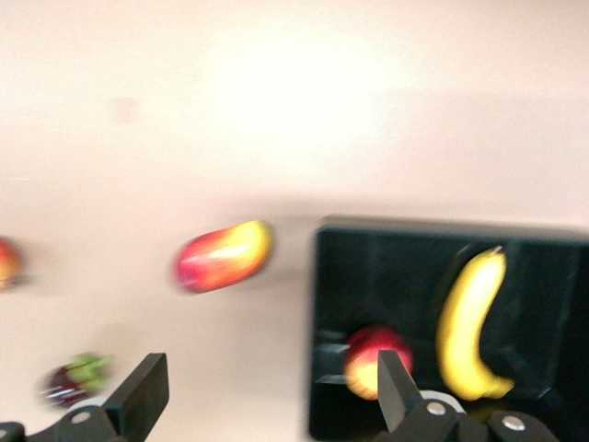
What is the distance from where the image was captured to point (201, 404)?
1.628 feet

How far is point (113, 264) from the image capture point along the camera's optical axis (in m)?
0.457

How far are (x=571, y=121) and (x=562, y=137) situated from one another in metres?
0.018

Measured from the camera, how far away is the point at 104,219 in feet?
1.454

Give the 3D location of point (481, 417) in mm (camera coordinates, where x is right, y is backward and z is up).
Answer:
(216, -414, -225)

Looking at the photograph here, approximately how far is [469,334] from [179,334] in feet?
1.189

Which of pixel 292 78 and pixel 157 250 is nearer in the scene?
pixel 292 78

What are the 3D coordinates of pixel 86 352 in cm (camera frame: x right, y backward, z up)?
(-29.3, -48.9, -17.6)

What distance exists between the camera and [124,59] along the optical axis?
399 mm

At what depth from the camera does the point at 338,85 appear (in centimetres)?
39.2

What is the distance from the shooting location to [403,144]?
40.1 centimetres

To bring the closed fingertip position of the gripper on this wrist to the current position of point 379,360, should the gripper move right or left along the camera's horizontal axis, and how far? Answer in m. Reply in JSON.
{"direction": "right", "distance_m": 0.043}

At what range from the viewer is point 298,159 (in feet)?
1.353

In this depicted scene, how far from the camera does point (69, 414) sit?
0.342 feet

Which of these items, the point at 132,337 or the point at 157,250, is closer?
the point at 157,250

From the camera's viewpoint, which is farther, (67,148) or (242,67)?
(67,148)

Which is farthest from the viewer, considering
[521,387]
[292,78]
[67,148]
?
[521,387]

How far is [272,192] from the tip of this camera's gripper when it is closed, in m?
0.278

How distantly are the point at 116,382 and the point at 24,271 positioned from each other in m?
0.195

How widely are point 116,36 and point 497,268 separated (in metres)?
0.500

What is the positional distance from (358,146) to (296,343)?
0.852 ft

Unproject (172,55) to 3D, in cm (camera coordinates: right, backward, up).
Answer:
(-13.9, -39.6, 18.9)

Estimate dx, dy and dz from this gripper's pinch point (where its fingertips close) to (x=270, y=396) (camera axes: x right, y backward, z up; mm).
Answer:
(-27, -321, -172)

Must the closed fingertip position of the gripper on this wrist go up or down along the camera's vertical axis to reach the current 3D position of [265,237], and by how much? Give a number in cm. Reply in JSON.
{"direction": "up", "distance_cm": 4.8}

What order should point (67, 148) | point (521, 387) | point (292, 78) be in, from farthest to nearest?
point (521, 387) → point (67, 148) → point (292, 78)

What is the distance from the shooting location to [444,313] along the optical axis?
439 mm

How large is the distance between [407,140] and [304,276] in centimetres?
20.1
